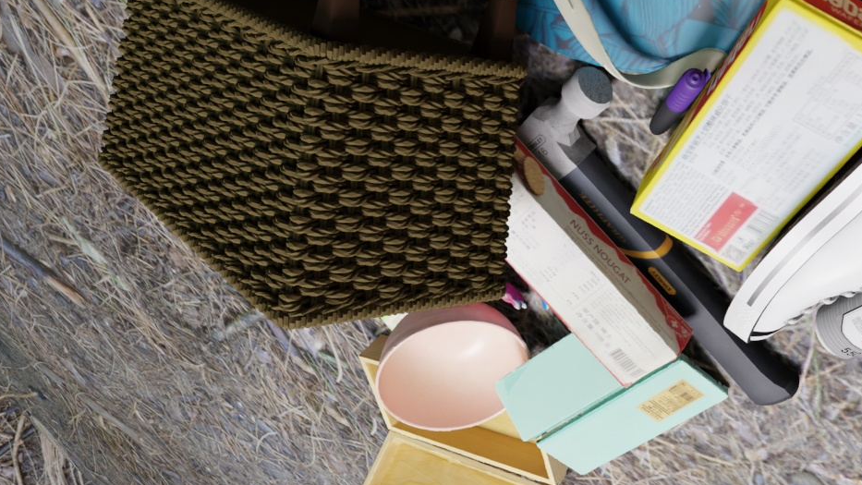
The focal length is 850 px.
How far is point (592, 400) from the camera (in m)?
0.750
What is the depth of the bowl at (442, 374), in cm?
84.5
